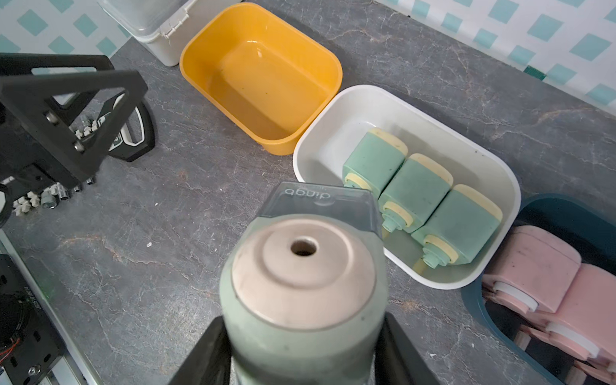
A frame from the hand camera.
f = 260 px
[INFO] camera depth of the spot at column 36, row 171: 180 mm
[INFO] camera depth of the spot at column 378, row 283: 76 mm
[INFO] camera depth of the spot at column 420, row 250: 343 mm
